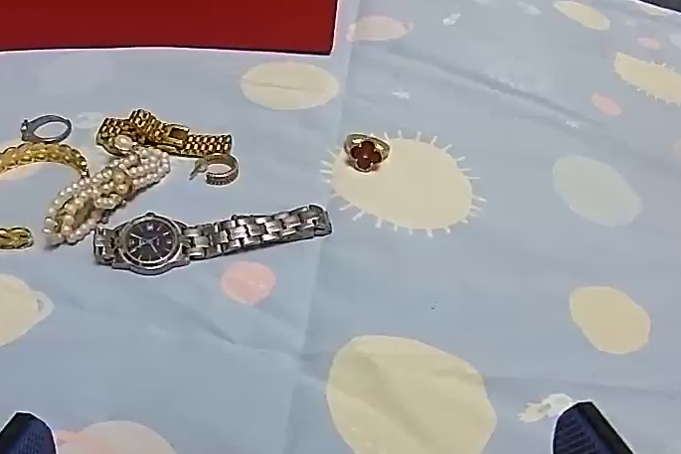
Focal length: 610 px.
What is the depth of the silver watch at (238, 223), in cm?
23.2
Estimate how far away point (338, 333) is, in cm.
20.2
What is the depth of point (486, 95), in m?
0.314
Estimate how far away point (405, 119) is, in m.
0.294
